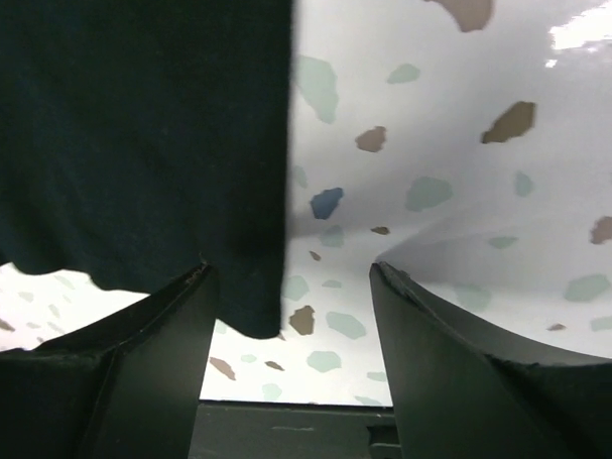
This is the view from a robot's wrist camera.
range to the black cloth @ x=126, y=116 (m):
0.143
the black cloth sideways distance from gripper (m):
left by 0.061
